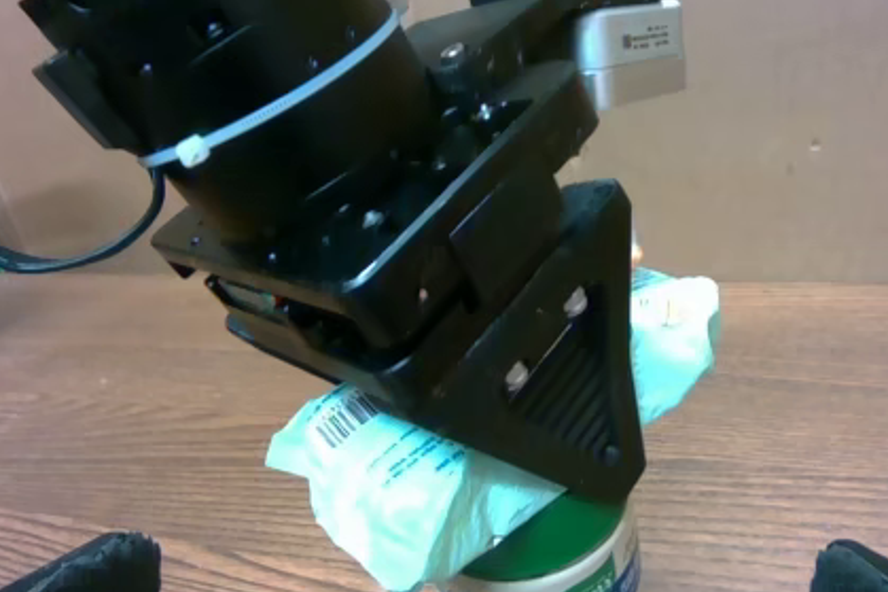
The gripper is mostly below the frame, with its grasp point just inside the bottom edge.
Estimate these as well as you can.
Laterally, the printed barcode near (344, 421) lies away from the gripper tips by 3.1 centimetres to the left.
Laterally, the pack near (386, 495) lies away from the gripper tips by 2.0 centimetres to the left.
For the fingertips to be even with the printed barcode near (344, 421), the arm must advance 5.6 centimetres.
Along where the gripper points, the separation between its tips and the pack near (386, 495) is 4.0 centimetres.
